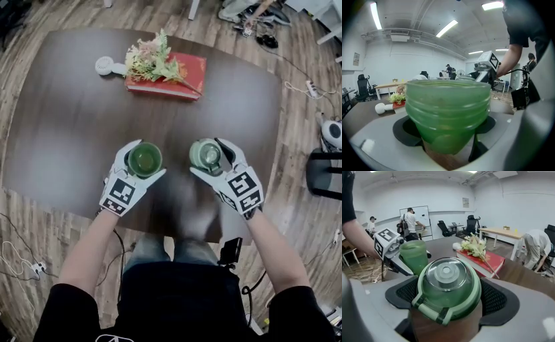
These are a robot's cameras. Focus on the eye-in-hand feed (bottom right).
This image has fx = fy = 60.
The z-distance from the camera to the spot at pixel (425,205) is 7.6 ft.
The z-distance from the camera to the spot at pixel (430,248) is 2.2 ft.
The z-distance from the camera to the spot at pixel (454,216) is 10.1 ft.
The z-distance from the camera to the spot at pixel (453,210) is 9.5 ft.
The z-distance from the camera to the spot at pixel (469,195) is 8.9 ft.
